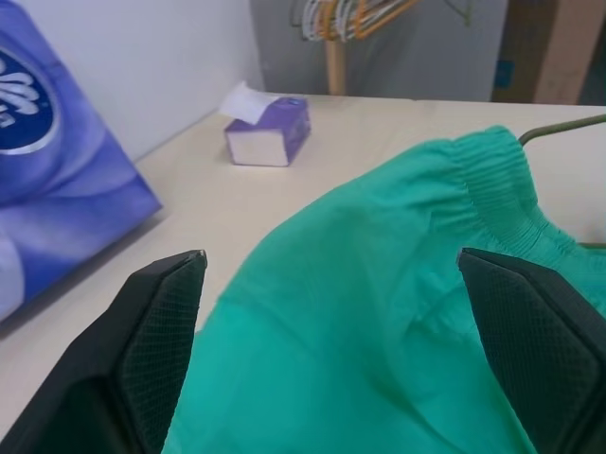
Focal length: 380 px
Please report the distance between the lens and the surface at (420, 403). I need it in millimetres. 205 millimetres
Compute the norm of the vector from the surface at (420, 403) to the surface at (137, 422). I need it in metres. 0.181 metres
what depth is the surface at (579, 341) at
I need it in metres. 0.062 metres
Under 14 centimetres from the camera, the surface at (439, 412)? No
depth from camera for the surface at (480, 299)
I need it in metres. 0.092 metres
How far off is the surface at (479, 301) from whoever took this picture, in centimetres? 9.2 centimetres
